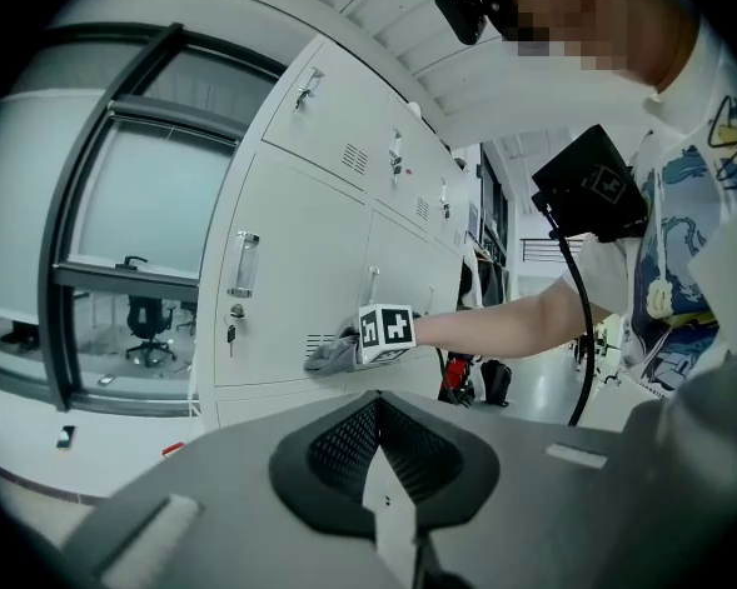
cloth (x, y) = (332, 353)
dist the point at (325, 375) to the point at (330, 355) (m) = 0.076
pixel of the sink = no sink in this image
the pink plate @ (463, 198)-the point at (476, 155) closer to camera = pink plate not visible
